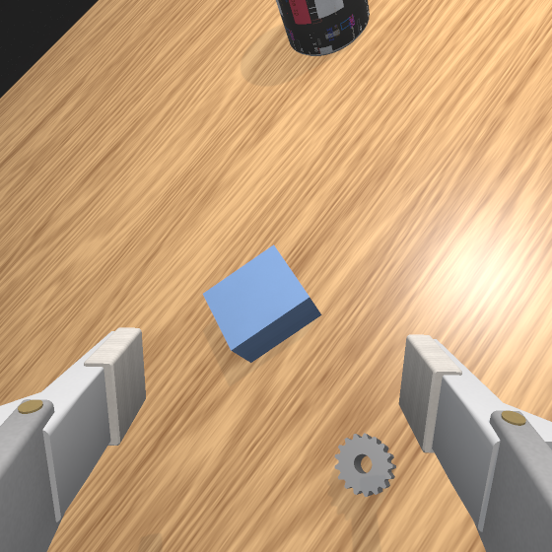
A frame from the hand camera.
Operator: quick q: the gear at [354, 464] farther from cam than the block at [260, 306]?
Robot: no
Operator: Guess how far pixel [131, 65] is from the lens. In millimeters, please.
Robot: 456 millimeters
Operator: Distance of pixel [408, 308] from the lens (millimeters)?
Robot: 237 millimeters
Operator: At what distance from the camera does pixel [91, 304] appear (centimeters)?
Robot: 32.2 centimeters
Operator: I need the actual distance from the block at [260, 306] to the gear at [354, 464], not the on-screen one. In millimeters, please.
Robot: 96 millimeters
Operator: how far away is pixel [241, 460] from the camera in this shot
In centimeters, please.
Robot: 23.2 centimeters
